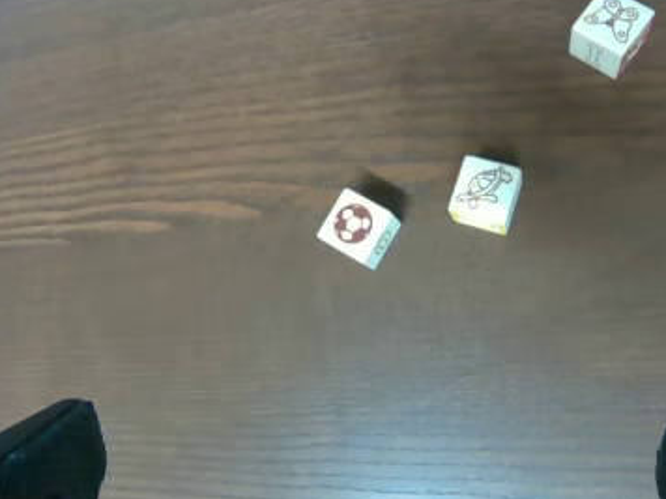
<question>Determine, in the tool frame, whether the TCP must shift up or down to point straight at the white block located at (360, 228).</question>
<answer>Down.</answer>
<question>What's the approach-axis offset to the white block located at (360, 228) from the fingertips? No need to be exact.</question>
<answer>210 mm.</answer>
